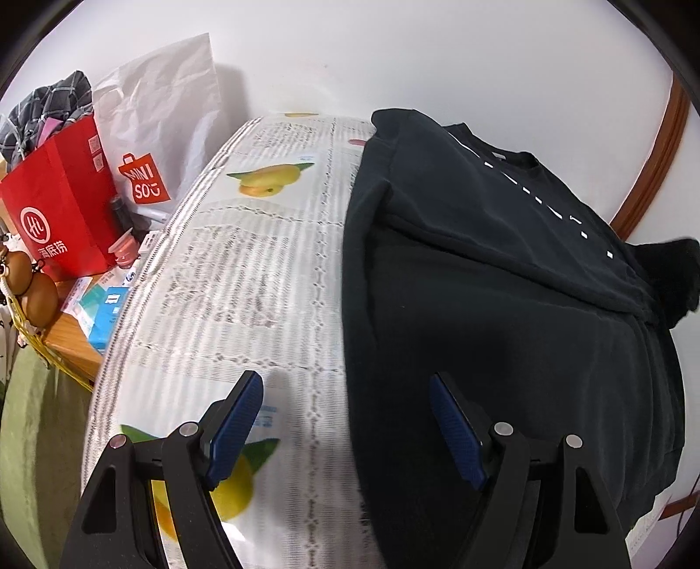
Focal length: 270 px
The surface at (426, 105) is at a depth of 346 mm.
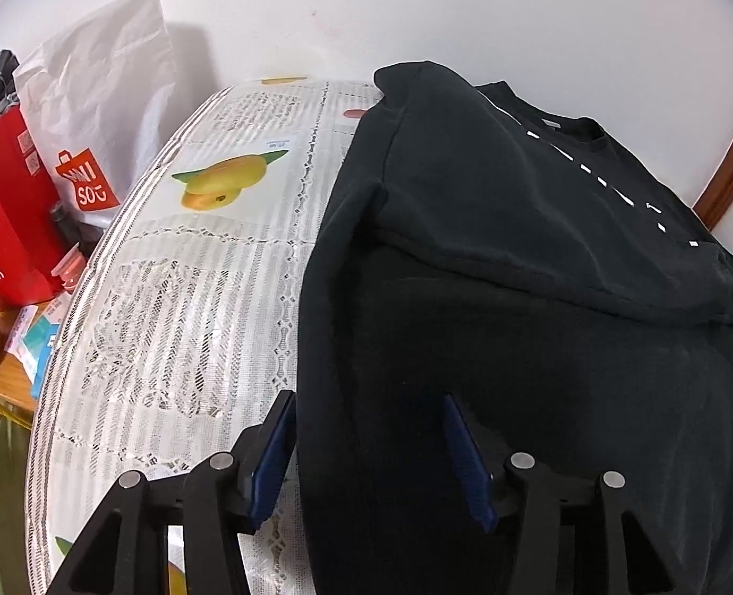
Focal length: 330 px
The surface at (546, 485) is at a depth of 62 mm.
